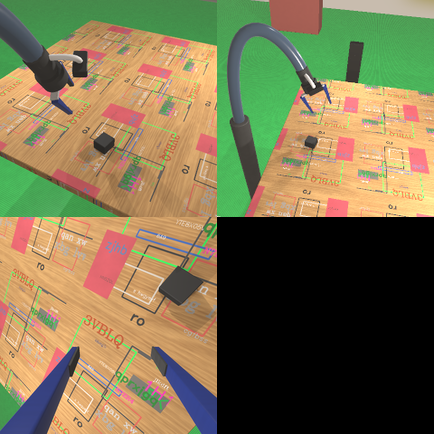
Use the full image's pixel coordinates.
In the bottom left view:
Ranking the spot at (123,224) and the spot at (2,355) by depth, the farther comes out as the spot at (2,355).
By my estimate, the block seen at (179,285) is 0.18 m from the camera.
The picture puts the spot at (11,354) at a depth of 0.41 m.
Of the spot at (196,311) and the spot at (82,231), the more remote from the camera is the spot at (82,231).
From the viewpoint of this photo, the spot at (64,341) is 0.32 m away.
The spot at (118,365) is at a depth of 0.26 m.
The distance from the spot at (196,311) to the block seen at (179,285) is 0.06 m.
